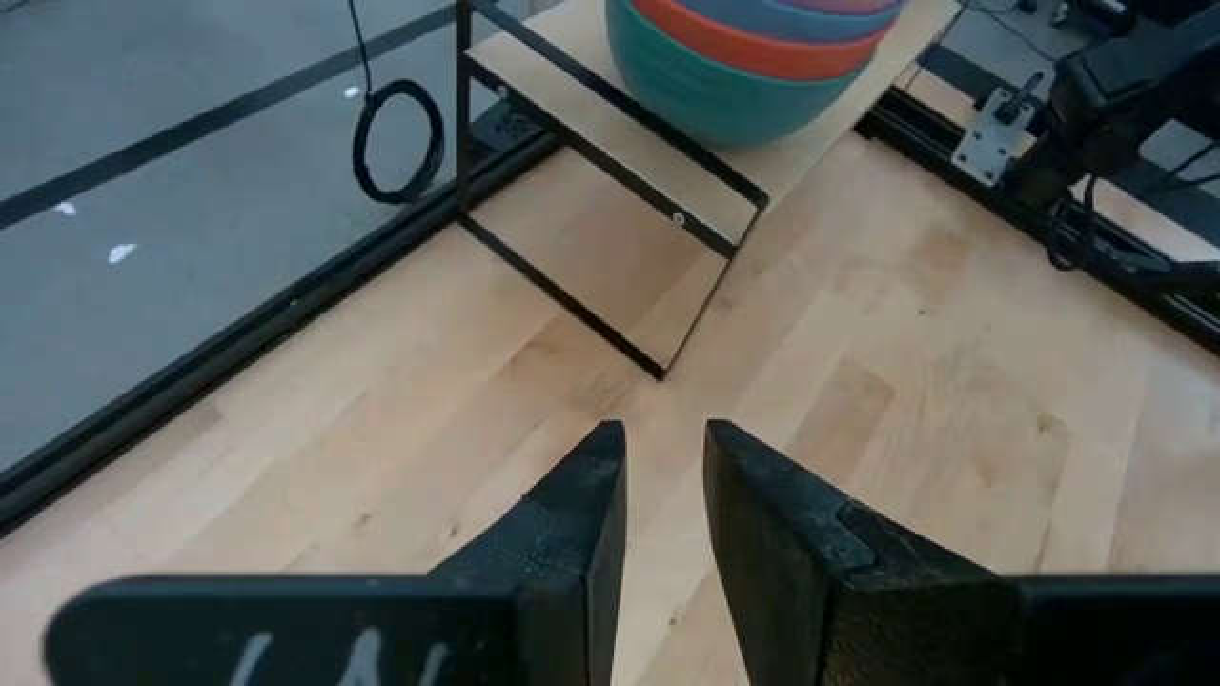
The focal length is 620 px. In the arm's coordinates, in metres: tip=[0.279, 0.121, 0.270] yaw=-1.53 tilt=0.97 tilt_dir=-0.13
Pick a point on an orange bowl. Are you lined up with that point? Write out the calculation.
Orange bowl: at (772, 58)
Going straight down, the gripper lands at: (519, 666)
Error right in the picture: about 0.072 m
Error up in the picture: about 0.217 m
Picture right, in the arm's axes = (cos(yaw), sin(yaw)) = (cos(-1.53), sin(-1.53)) = (0.041, -0.999)
Picture up, in the arm's axes = (-sin(yaw), cos(yaw)) = (0.999, 0.041)
Move = error right * picture right + error up * picture up = 0.072 * (0.041, -0.999) + 0.217 * (0.999, 0.041) = (0.220, -0.063) m
New position = tip + move = (0.279, 0.121) + (0.220, -0.063) = (0.499, 0.058) m
Distance to move = sqrt(0.220^2 + (-0.063)^2) = 0.229 m
Lined up (within 0.02 m)? 0.229 >= 0.02, so no
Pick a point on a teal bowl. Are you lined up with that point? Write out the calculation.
Teal bowl: at (734, 107)
Going straight down, the gripper lands at: (519, 666)
Error right in the picture: about 0.067 m
Error up in the picture: about 0.224 m
Picture right, in the arm's axes = (cos(yaw), sin(yaw)) = (cos(-1.53), sin(-1.53)) = (0.041, -0.999)
Picture up, in the arm's axes = (-sin(yaw), cos(yaw)) = (0.999, 0.041)
Move = error right * picture right + error up * picture up = 0.067 * (0.041, -0.999) + 0.224 * (0.999, 0.041) = (0.227, -0.058) m
New position = tip + move = (0.279, 0.121) + (0.227, -0.058) = (0.506, 0.063) m
Distance to move = sqrt(0.227^2 + (-0.058)^2) = 0.234 m
Lined up (within 0.02 m)? 0.234 >= 0.02, so no
